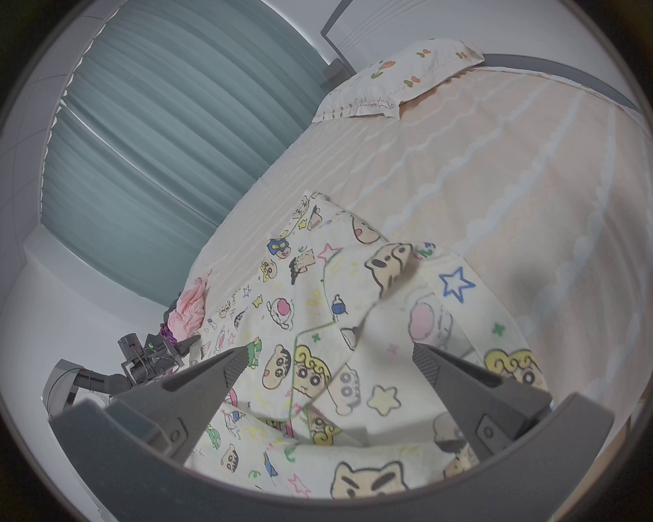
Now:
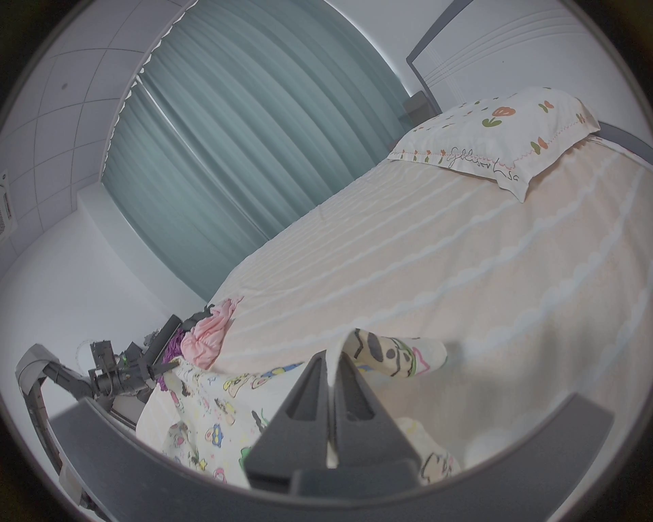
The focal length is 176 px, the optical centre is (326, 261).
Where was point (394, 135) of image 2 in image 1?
[317, 101]
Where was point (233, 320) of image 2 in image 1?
[209, 288]
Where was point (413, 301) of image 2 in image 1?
[331, 191]
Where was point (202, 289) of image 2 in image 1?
[164, 298]
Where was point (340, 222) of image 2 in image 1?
[280, 179]
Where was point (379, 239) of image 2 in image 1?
[309, 174]
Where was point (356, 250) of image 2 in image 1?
[294, 187]
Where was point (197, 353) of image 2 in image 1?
[185, 322]
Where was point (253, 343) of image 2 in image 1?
[231, 282]
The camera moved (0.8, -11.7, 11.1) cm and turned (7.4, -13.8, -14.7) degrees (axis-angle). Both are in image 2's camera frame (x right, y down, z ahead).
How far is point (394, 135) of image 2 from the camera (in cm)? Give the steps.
Match in image 1: (317, 101)
Lens distortion: too large to triangulate
Depth ~ 112.1 cm
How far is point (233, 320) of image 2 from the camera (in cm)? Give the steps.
Match in image 1: (209, 288)
Lens distortion: too large to triangulate
Depth ~ 53.1 cm
